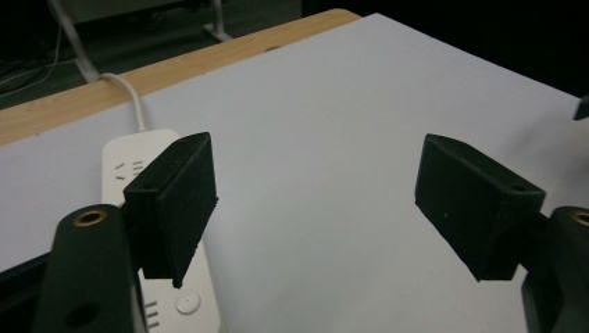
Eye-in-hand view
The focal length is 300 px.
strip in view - 1
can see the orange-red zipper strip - 0
